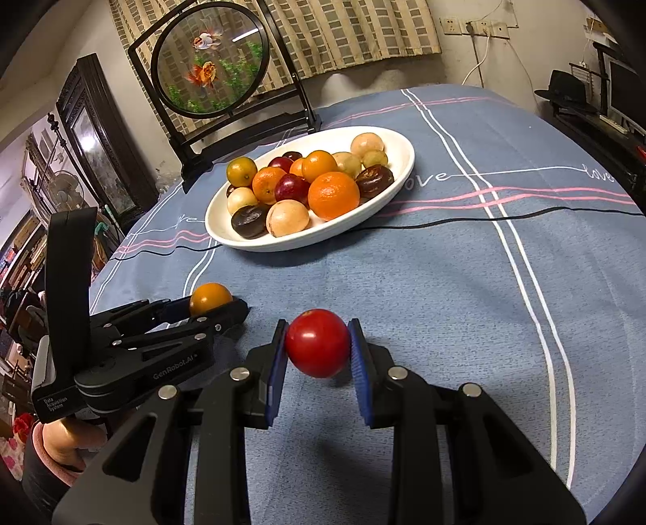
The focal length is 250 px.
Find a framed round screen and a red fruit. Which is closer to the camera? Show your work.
Framed round screen: at (210, 67), depth ≈ 37.7 cm
Red fruit: at (318, 342), depth ≈ 9.8 cm
Comparison: 9.8 < 37.7
Closer to the camera: red fruit
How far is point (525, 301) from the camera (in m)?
0.115
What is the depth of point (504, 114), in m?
0.274
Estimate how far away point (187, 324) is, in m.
0.138
